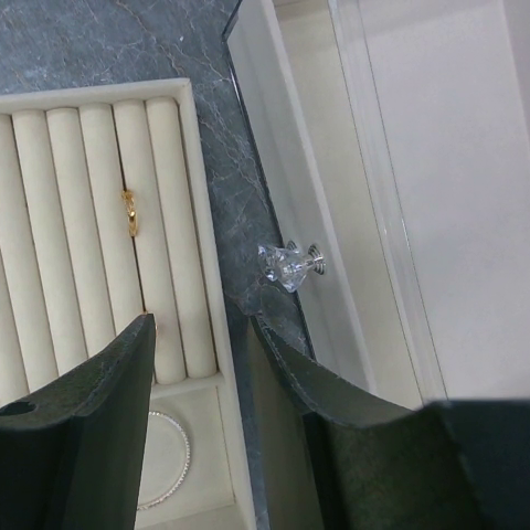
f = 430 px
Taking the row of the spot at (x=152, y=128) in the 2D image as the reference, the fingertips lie below it.
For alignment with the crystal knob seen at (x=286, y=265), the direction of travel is right.
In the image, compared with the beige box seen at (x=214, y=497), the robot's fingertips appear higher.
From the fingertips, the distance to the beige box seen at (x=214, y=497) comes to 14 centimetres.
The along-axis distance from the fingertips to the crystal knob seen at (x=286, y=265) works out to 4 centimetres.
